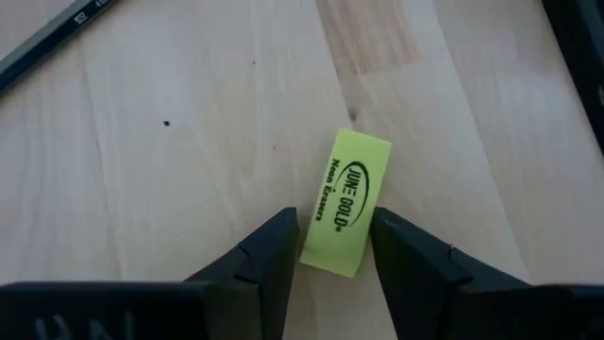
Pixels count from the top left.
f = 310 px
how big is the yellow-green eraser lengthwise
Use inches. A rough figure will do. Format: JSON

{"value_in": 2}

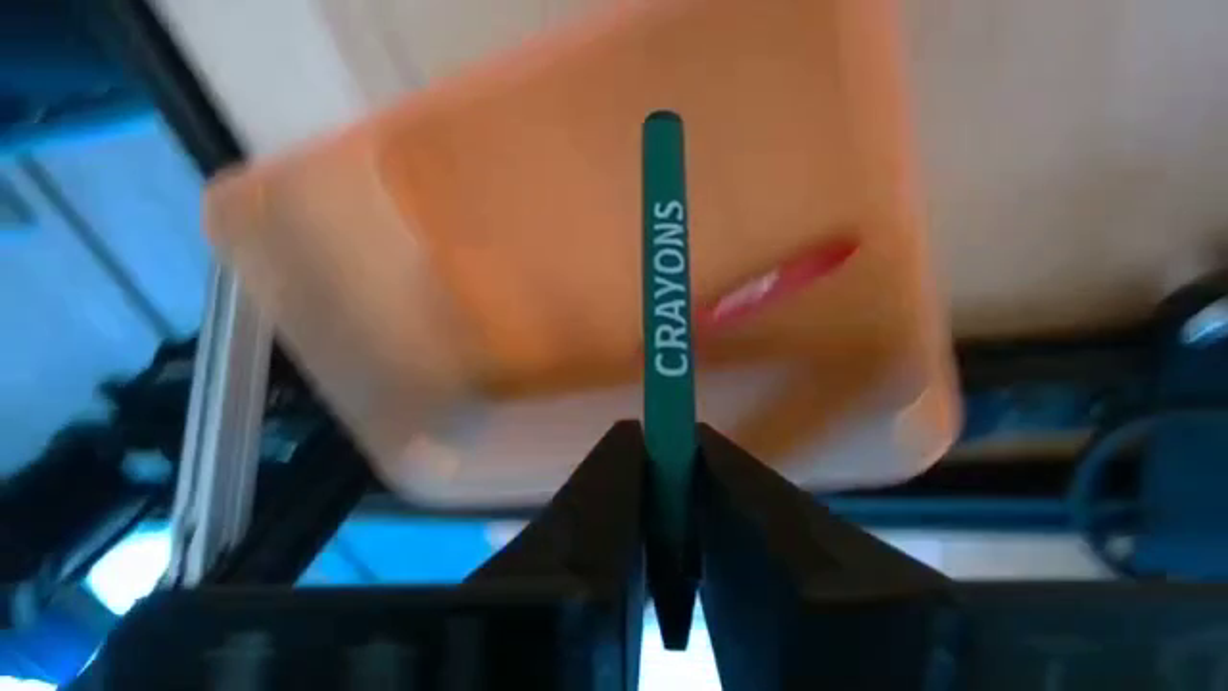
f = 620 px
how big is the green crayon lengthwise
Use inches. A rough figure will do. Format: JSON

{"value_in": 3}

